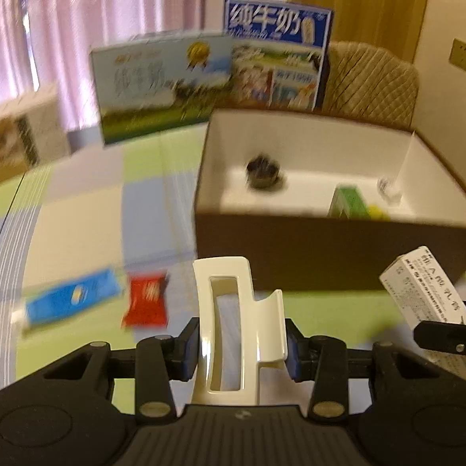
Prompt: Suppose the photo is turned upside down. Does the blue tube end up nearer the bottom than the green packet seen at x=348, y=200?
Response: no

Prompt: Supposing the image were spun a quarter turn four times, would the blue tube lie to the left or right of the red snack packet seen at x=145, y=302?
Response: left

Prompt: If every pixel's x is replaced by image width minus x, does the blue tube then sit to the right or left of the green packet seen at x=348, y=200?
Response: right

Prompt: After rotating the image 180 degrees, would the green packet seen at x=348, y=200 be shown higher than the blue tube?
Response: no

